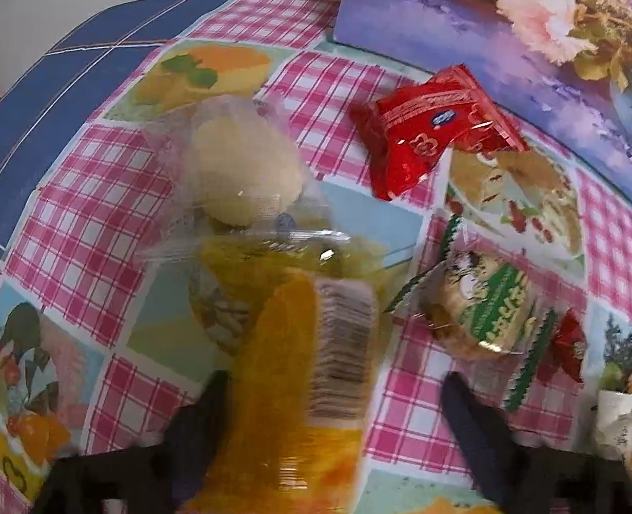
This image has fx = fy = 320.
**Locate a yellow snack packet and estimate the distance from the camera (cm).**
column 296, row 376, 8.4 centimetres

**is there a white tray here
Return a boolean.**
false

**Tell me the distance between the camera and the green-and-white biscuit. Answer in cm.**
about 11.7 centimetres

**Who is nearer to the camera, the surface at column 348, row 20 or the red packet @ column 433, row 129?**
the red packet @ column 433, row 129

